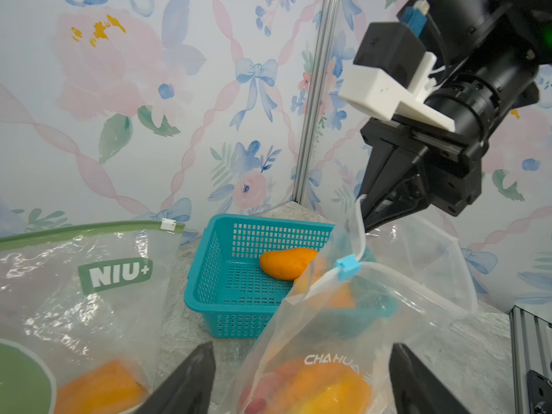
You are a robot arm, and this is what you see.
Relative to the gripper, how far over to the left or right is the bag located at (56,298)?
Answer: Looks like 20.0 cm to the left.
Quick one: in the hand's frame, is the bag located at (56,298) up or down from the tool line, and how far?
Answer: Go 6.4 cm down.
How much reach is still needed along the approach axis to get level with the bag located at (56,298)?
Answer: Roughly 9.0 cm.
